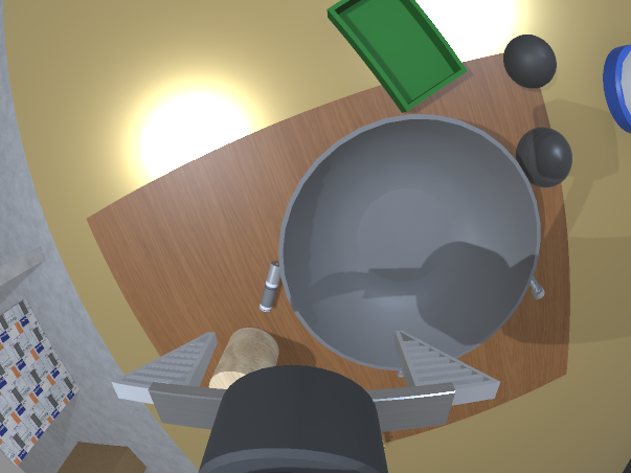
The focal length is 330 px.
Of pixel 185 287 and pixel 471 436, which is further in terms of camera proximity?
pixel 471 436

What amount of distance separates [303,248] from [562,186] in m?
0.234

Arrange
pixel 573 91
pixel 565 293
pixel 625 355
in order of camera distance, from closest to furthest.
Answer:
pixel 573 91
pixel 565 293
pixel 625 355

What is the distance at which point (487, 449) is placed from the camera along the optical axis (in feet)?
1.121

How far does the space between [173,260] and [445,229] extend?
23.3cm

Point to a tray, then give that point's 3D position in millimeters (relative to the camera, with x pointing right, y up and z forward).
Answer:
(397, 43), at (59, 142, 213)

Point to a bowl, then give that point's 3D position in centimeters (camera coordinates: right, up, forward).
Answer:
(409, 239), at (7.4, -0.2, 25.6)

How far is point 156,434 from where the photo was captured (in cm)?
153.5

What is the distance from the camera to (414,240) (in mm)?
256

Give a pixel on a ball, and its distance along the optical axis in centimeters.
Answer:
(544,156), 19.2 centimeters

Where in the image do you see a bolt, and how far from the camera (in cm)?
(537, 289), 25.7 cm

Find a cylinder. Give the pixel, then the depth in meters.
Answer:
[245,356], 0.252 meters

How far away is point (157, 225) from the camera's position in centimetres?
27.0

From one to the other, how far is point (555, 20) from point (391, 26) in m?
0.156

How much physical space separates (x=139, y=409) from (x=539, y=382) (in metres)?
1.859

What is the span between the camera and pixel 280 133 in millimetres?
242

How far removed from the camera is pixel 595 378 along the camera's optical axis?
0.303 meters

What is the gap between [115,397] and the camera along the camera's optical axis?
1466 mm

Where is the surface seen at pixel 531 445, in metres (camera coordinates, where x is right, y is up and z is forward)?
(0.306, -0.299, 0.342)

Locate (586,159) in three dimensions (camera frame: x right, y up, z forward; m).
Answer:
(0.247, 0.071, 0.229)

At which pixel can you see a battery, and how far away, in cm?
(270, 287), 26.8 cm

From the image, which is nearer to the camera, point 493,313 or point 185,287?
point 493,313

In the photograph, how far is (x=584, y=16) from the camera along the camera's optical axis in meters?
0.187
